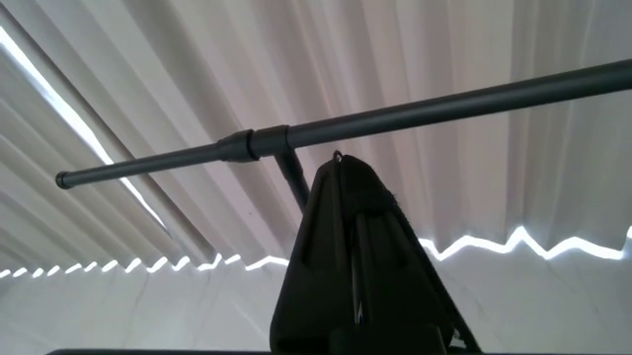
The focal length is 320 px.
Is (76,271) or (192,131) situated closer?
(192,131)

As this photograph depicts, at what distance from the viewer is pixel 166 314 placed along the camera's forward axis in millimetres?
1626

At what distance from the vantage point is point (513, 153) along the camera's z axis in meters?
0.949

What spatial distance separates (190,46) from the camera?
905mm

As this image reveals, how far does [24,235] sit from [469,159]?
229.0 cm

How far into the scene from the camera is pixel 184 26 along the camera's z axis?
0.861 m

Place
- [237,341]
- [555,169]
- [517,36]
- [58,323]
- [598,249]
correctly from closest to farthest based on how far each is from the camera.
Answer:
[517,36] → [555,169] → [598,249] → [237,341] → [58,323]

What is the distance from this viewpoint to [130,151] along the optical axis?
1212 millimetres

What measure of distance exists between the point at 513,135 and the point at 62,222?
205.6cm

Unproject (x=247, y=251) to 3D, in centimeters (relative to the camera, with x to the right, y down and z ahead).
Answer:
(-31.3, 35.8, 159.1)

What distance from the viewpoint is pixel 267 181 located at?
4.122 ft

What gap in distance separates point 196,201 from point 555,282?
143.8 centimetres

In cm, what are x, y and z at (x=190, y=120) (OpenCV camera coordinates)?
(-39.4, -19.4, 104.9)

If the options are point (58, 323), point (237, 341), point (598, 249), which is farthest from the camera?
point (58, 323)

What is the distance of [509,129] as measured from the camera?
0.895m

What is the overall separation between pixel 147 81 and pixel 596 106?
1.234 metres

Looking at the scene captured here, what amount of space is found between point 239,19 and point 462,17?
21.35 inches

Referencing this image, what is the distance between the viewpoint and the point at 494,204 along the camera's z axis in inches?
44.33

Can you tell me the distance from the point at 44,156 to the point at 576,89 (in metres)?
1.683

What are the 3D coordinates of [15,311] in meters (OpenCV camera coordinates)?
(-1.846, 0.823, 2.000)

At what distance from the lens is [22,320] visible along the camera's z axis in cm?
192.9

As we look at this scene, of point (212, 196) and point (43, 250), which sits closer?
point (212, 196)

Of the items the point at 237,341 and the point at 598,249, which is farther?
the point at 237,341
